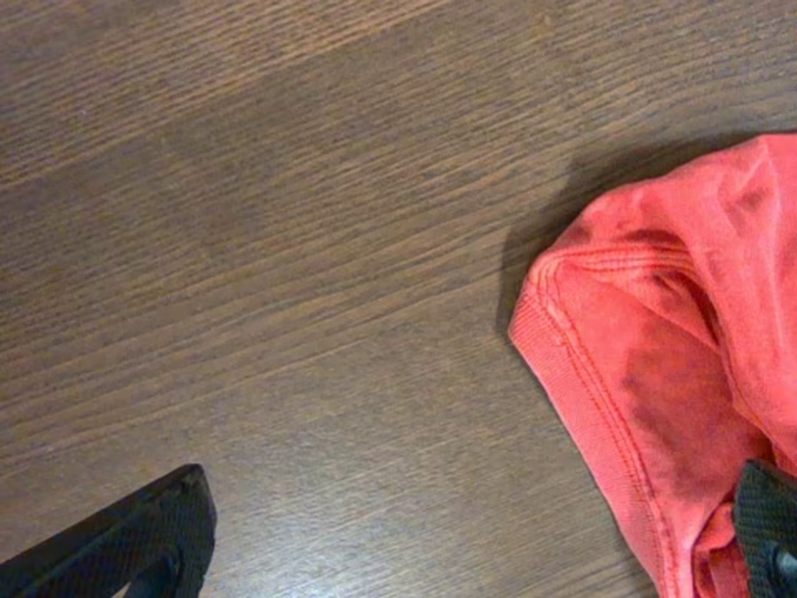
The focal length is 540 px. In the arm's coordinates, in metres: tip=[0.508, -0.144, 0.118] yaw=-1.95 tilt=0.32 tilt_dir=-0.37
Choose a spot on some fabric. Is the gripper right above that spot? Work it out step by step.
Fabric: at (762, 314)
Going straight down, the gripper lands at: (475, 342)
Error right in the image ≈ 0.108 m
Error up in the image ≈ 0.014 m
Image right, in the arm's axes = (cos(yaw), sin(yaw)) = (cos(-1.95), sin(-1.95)) = (-0.370, -0.929)
Image up, in the arm's axes = (-sin(yaw), cos(yaw)) = (0.929, -0.370)
Move = error right × image right + error up × image up = 0.108 × (-0.370, -0.929) + 0.014 × (0.929, -0.370) = (-0.027, -0.106) m
New position = tip + move = (0.508, -0.144) + (-0.027, -0.106) = (0.481, -0.250) m
Distance to move = √((-0.027)² + (-0.106)²) = 0.109 m
Lined up (within 0.02 m)? 0.109 ≥ 0.02, so no
